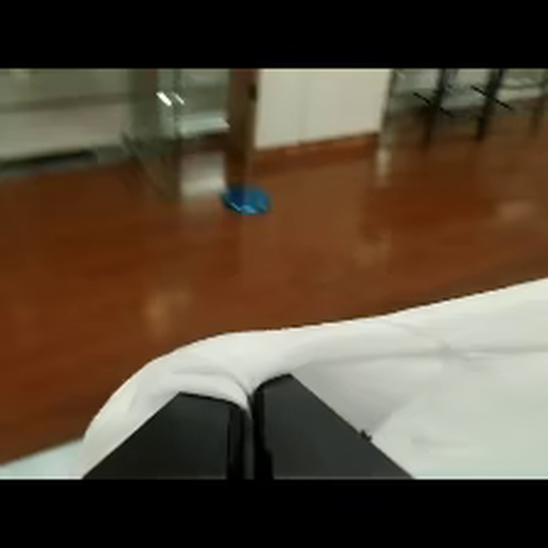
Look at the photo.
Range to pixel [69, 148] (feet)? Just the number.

6.8

